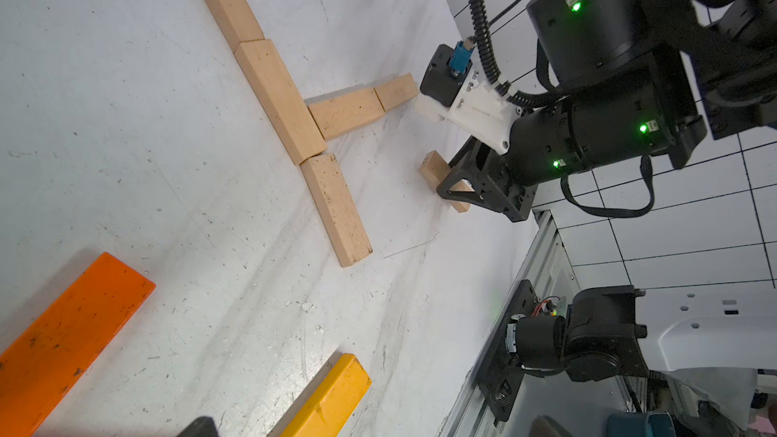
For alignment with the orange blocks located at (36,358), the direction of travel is left.
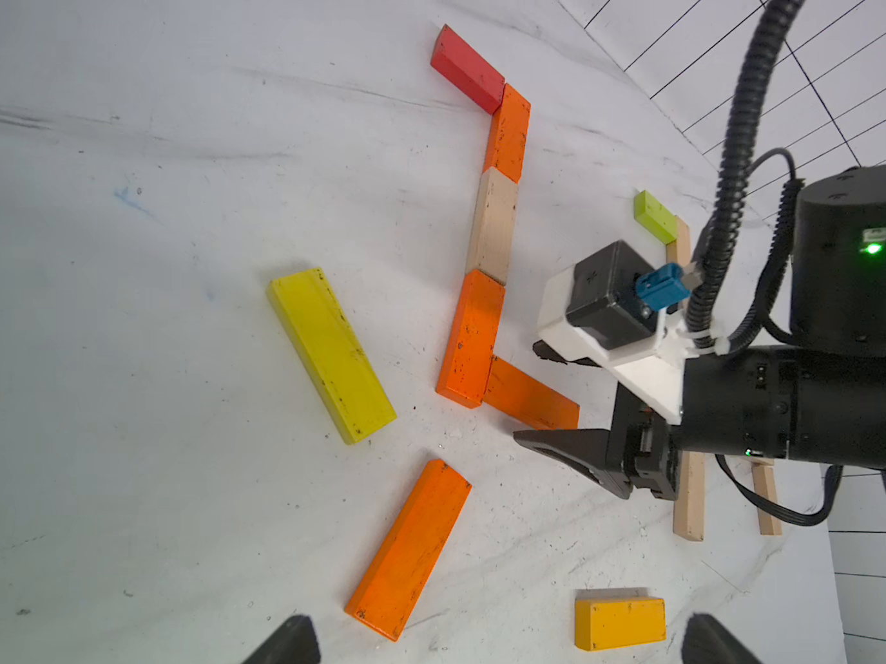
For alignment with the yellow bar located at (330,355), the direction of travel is left.
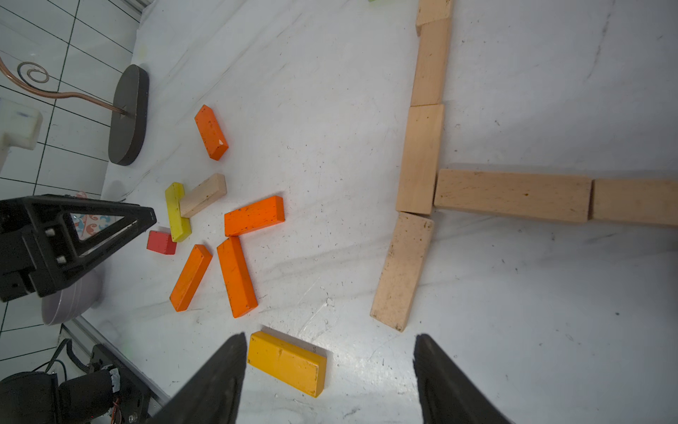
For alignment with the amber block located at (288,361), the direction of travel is left.
